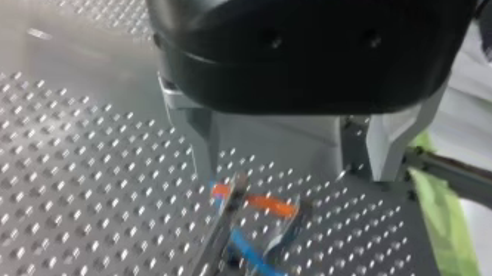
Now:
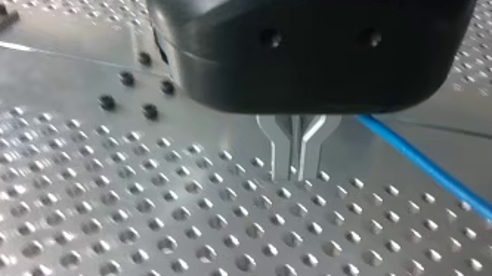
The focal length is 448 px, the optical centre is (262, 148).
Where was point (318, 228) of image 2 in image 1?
[19, 112]
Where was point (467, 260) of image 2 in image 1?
[112, 142]
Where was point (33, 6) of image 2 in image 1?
out of view
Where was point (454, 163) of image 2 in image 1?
[137, 94]
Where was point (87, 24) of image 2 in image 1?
out of view
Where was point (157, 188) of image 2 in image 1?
out of view
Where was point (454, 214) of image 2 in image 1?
[118, 119]
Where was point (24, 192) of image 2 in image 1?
out of view
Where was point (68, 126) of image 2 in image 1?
out of view
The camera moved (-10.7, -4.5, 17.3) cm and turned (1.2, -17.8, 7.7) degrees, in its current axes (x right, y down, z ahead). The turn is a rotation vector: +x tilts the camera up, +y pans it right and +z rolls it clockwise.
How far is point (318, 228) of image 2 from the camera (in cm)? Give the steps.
In image 1: (19, 112)
Lens distortion: small
Without the rotation = (19, 112) rotated by (-1.2, 17.8, -7.7) degrees = (176, 145)
Parallax in x = 176 − 318 = -142 px
Pixels from centre = 176 − 262 = -86 px
Depth = (focal length × move right − pixels from centre × move ahead) / parallax = (448 × (-10.7) − (-86) × 17.3) / (-142) = (-4793.6 − (-1487.8)) / (-142) = -3305.8 / (-142) = 23.3 cm
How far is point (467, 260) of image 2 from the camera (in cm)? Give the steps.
In image 1: (112, 142)
Lens distortion: small
Without the rotation = (112, 142) rotated by (-1.2, 17.8, -7.7) degrees = (257, 162)
Parallax in x = 257 − 467 = -210 px
Pixels from centre = 257 − 262 = -5 px
Depth = (focal length × move right − pixels from centre × move ahead) / parallax = (448 × (-10.7) − (-5) × 17.3) / (-210) = (-4793.6 − (-86.5)) / (-210) = -4707.1 / (-210) = 22.4 cm
